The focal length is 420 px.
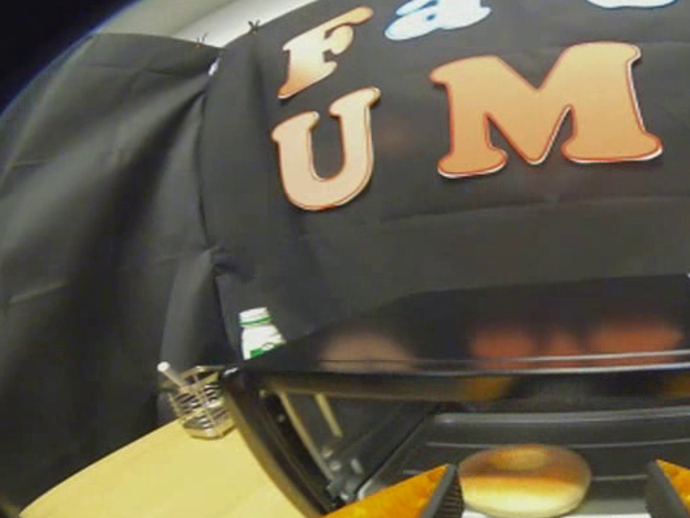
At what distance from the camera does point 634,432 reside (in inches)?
8.44

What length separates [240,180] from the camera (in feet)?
3.669

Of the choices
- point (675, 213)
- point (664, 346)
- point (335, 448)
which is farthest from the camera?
point (675, 213)

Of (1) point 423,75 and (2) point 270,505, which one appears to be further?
(1) point 423,75

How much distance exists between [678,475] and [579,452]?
15.7cm

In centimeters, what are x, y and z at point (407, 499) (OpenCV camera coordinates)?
(1.2, 8.6, 11.4)

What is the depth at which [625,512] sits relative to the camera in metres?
0.141

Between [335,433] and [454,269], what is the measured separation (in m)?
0.589

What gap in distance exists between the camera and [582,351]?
5.25 inches

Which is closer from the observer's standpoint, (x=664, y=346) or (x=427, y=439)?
(x=664, y=346)

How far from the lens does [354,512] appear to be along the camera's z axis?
4.20 inches

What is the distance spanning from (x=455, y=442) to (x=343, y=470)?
94mm

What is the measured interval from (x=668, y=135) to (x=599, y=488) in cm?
64.3

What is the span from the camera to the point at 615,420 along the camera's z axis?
0.239m

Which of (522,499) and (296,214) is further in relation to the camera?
(296,214)

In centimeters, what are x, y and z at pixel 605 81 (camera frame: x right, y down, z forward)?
(39.1, -37.3, 56.2)

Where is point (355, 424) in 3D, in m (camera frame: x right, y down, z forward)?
(-0.001, 0.127, 0.272)

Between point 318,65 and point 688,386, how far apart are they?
1.050 metres

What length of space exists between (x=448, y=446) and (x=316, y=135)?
2.794 feet

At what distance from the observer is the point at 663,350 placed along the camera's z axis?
0.365 ft

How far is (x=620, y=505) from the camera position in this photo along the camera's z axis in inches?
5.80

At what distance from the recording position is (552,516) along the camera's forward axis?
157 mm

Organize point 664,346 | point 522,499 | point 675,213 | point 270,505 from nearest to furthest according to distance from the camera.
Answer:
point 664,346 → point 522,499 → point 270,505 → point 675,213
